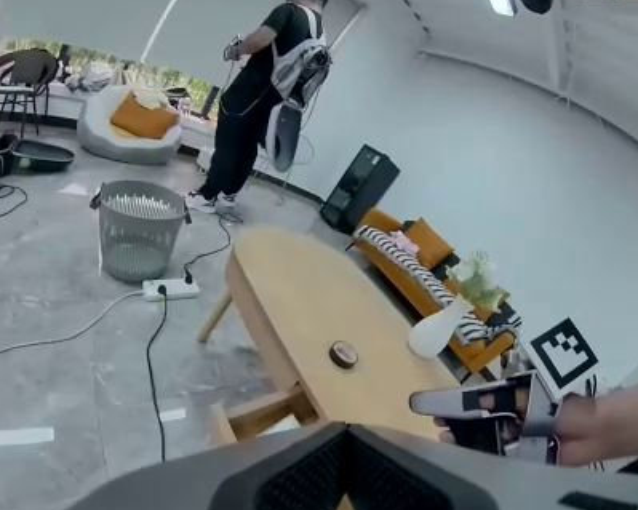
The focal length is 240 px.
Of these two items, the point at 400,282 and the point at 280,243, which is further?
the point at 400,282

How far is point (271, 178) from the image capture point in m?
3.295

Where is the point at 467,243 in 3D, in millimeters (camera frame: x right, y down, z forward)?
(1491, -165, 2209)

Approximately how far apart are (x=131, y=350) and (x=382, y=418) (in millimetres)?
768

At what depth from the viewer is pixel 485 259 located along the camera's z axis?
19.89 inches

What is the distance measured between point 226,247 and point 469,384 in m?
2.072

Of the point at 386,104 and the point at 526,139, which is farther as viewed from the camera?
the point at 386,104

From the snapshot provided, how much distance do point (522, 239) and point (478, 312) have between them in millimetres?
837

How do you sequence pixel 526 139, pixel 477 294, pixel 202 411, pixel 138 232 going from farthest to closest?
pixel 526 139, pixel 138 232, pixel 202 411, pixel 477 294

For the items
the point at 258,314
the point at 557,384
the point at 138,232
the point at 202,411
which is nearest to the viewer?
the point at 557,384

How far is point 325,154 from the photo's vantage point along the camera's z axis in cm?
344.1

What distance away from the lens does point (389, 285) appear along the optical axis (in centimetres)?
233.6

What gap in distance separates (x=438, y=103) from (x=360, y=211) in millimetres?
1747

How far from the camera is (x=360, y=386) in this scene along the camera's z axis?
39.3cm

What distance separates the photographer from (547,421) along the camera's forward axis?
0.117 metres

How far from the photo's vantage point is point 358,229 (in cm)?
235.3

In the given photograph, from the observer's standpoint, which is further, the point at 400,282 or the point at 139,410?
the point at 400,282

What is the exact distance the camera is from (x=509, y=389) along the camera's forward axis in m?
0.158

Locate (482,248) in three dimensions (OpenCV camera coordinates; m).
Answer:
(1.587, -0.123, 2.091)

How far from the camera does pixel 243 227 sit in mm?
1788

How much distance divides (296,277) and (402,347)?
0.338 m

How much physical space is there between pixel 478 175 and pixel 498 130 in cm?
58.4

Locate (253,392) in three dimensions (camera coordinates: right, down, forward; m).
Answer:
(-0.235, 0.459, 0.725)
